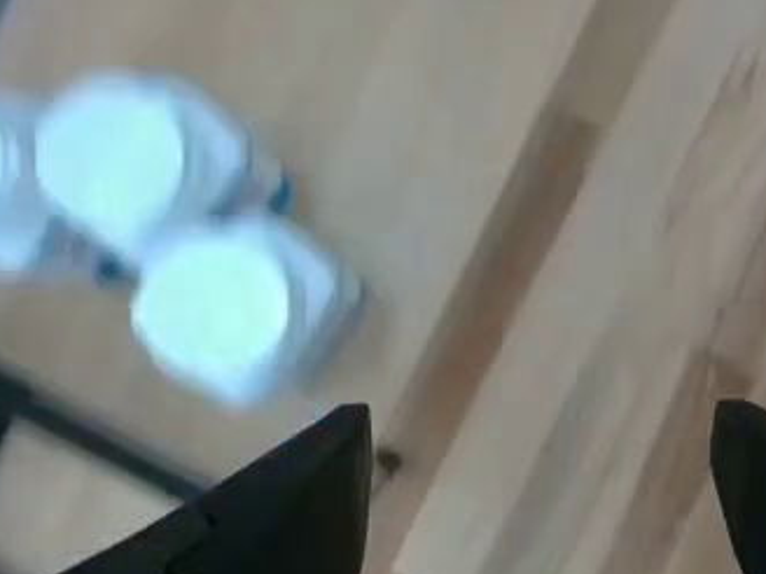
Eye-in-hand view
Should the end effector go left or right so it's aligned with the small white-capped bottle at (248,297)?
left

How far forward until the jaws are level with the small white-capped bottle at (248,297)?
3.2 in

